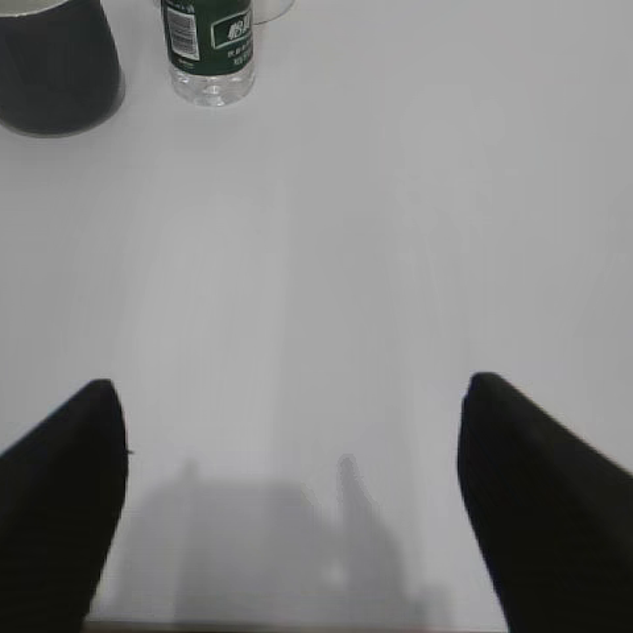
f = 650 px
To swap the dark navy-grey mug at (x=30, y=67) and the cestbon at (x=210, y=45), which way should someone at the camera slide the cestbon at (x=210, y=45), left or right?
left
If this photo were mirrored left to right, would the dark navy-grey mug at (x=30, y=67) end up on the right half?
yes
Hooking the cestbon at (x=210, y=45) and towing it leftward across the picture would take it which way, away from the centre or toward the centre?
away from the centre
